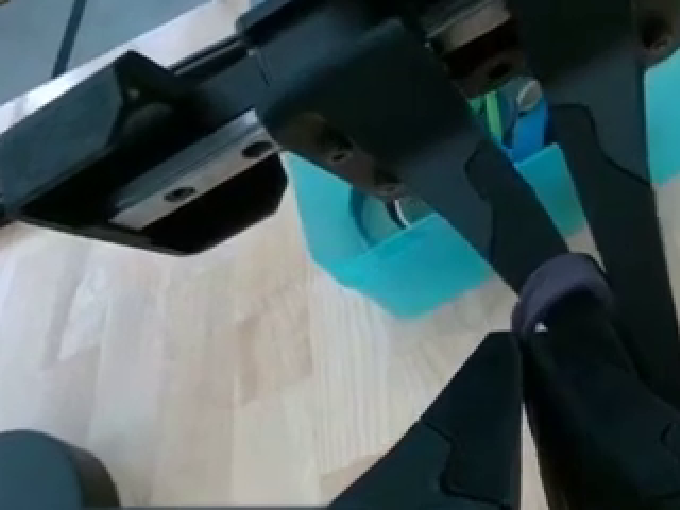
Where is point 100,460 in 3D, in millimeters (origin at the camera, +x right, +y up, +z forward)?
(-125, -109, 396)

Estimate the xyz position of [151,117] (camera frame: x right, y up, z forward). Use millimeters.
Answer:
(-34, 26, 135)

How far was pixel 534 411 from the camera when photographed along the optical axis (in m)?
0.099

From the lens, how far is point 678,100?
0.893 feet

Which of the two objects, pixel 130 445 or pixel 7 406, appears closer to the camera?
pixel 130 445

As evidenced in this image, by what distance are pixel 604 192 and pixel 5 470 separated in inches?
14.70

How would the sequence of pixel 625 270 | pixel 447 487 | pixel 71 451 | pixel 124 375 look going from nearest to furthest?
pixel 447 487 < pixel 625 270 < pixel 71 451 < pixel 124 375

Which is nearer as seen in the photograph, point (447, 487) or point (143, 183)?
point (447, 487)

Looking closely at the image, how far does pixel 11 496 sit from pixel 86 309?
0.437ft

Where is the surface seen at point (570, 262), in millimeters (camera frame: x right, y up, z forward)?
(36, -1, 104)

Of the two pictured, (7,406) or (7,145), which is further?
(7,406)

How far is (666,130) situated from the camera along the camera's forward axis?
0.284 meters

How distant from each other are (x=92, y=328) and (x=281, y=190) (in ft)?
1.066

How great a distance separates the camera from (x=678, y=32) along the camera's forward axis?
0.120 m

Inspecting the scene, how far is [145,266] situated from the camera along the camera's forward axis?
1.548 ft

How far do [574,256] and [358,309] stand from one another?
0.263 meters

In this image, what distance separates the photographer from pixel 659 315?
0.099 metres

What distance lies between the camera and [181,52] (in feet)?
1.943

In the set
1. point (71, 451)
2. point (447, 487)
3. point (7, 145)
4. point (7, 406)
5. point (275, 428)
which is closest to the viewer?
point (447, 487)

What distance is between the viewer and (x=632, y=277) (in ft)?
0.329

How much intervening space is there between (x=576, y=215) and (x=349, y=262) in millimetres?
107

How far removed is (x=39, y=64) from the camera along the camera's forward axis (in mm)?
2954

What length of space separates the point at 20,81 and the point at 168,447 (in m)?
2.922
